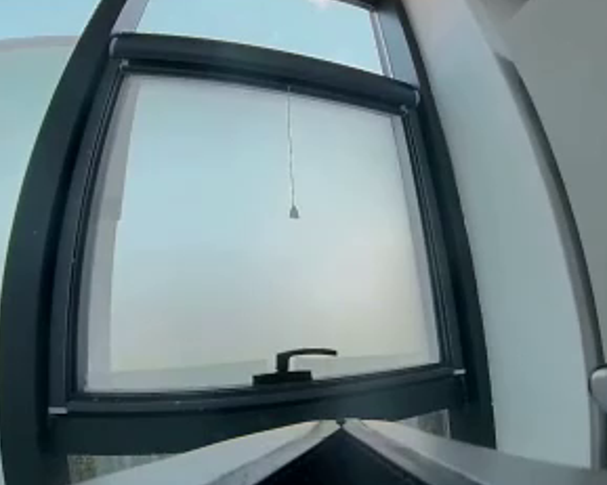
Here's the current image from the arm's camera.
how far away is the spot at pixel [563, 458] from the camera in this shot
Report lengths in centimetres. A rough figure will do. 40 cm
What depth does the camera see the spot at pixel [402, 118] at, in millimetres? 912 mm
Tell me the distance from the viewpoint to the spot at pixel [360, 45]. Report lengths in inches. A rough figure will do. 43 in
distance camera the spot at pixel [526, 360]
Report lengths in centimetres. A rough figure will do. 53 cm
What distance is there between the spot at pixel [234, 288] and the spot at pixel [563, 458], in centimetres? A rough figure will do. 75 cm
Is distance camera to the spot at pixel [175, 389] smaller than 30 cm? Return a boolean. false
